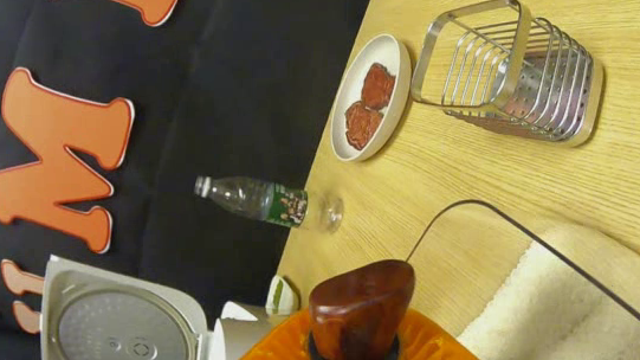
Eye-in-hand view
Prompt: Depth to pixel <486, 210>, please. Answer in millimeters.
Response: ~296 mm

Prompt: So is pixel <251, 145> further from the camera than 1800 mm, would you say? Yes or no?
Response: no

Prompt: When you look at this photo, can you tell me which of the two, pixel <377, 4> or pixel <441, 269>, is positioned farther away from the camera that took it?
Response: pixel <377, 4>

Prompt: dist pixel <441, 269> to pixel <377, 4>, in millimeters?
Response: ~562 mm

